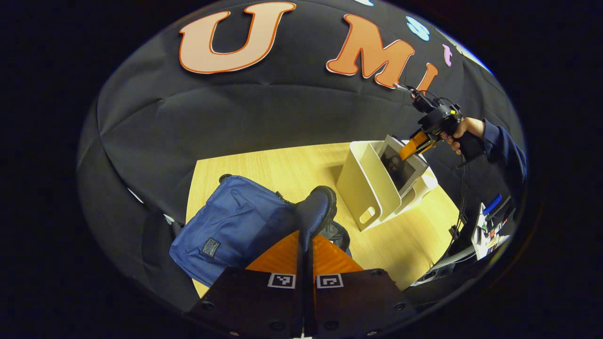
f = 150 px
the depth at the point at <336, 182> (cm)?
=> 53 centimetres.
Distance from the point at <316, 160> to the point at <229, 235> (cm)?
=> 45 centimetres.
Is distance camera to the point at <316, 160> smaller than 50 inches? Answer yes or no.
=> Yes.
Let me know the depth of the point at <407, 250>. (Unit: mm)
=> 344 millimetres.
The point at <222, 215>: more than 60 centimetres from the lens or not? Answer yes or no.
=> No.
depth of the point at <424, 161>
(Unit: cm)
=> 29 centimetres.
